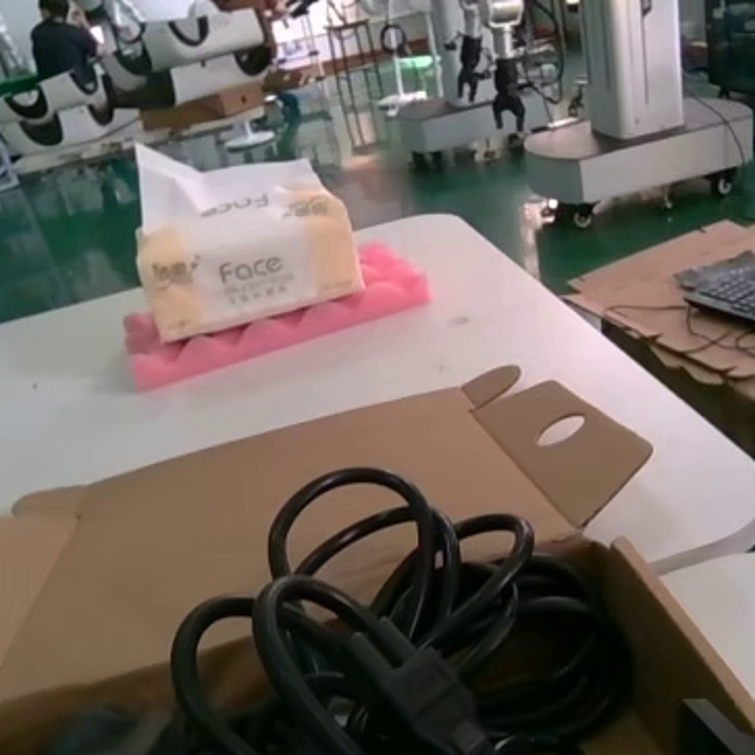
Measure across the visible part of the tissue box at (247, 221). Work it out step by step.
Real size ≈ 15.0 cm
Opposite edges: (138, 248), (340, 200)
Size in pixels = √((340 - 138)² + (248 - 200)²) = 208 px
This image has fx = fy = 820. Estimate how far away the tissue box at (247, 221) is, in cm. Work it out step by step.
Depth = focal length × real size / size in pixels = 820 × 15.0 / 208 = 59.1 cm
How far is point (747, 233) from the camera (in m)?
1.678
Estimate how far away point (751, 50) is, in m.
3.411
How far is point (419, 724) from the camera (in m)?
0.185
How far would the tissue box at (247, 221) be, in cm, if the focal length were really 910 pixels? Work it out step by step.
Depth = focal length × real size / size in pixels = 910 × 15.0 / 208 = 65.6 cm
